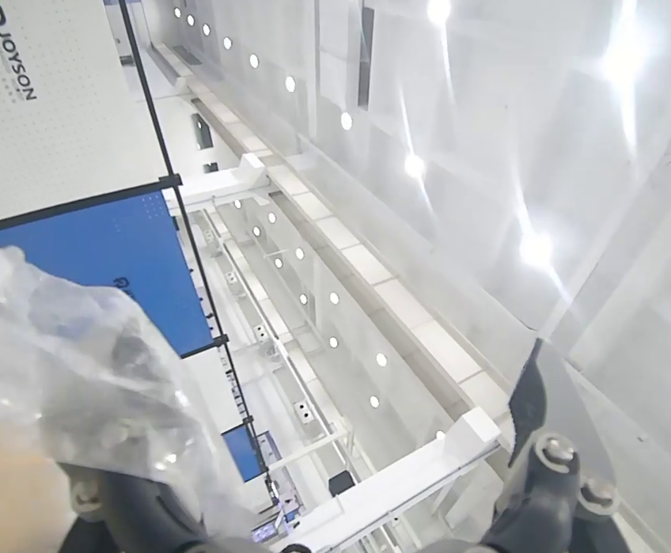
Estimate the camera's range to the spot at (140, 98). Give it in meters.

2.11 m, roughly.

Tell me the distance from the camera to the spot at (115, 497). Give it in meters.

About 0.07 m from the camera.

Distance of the spot at (140, 98) relative to the spot at (485, 422)? Give it in meters.

It's about 5.24 m.

Distance of the spot at (485, 422) from the lens? Give it in meters.

Depth: 5.05 m.

From where this photo was taken, how far away is the spot at (454, 365)? Give it in meters.

Roughly 5.43 m.

is the camera less than 3.9 m away from the spot at (61, 198)
True or false?

True.

